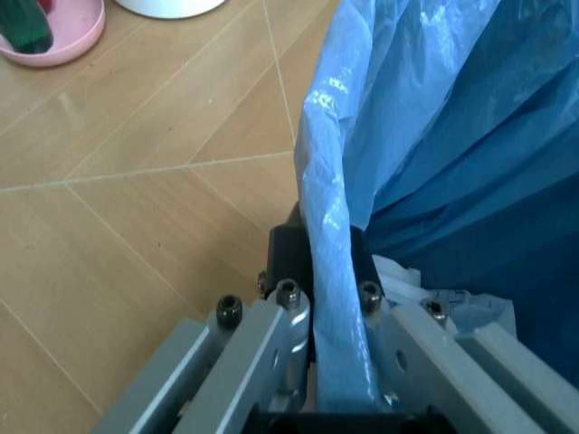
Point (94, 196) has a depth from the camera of 18.7 in.
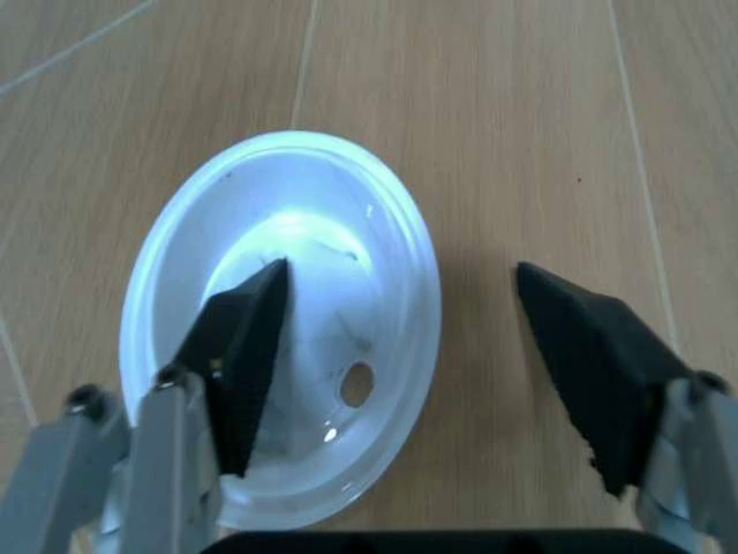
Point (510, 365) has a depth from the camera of 4.5 in.
